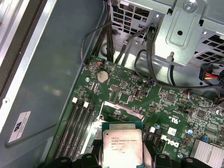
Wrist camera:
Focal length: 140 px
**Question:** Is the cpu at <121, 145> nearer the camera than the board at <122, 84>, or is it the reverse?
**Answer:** The cpu.

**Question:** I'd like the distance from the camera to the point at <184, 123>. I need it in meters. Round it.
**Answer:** About 0.24m.

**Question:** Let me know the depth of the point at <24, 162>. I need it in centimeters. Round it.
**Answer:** About 18cm.

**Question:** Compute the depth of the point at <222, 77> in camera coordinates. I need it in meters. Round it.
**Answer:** About 0.17m.

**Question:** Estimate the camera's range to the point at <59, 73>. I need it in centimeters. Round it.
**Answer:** About 18cm.

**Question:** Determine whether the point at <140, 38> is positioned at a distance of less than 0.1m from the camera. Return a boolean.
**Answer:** False

